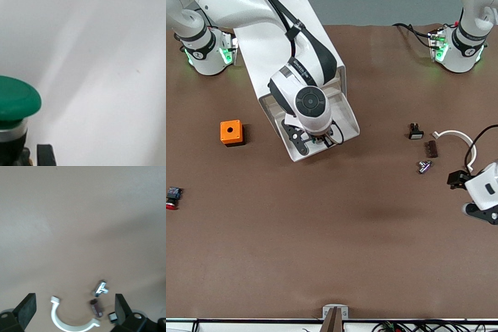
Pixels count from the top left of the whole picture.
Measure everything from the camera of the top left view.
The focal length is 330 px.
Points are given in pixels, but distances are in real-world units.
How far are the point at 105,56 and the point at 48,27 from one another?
3.9 cm

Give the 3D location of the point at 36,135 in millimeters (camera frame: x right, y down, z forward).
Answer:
(-28, 30, 194)

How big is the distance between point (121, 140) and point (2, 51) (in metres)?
0.098

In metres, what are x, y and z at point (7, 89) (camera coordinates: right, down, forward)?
(-0.032, 0.003, 0.136)

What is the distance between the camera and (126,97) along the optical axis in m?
0.209

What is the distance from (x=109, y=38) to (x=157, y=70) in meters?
0.039

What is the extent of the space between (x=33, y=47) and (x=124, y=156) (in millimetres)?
98

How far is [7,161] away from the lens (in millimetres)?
137

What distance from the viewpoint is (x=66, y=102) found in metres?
0.194

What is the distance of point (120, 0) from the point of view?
183mm

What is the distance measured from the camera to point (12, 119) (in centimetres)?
13.4

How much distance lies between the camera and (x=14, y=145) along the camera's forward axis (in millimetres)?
136

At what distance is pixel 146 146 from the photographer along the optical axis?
0.228m

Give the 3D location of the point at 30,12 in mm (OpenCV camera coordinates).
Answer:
(-26, -36, 163)

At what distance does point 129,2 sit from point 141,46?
0.028 metres

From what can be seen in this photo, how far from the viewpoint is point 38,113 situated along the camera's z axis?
18.9 cm

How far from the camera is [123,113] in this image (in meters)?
0.212
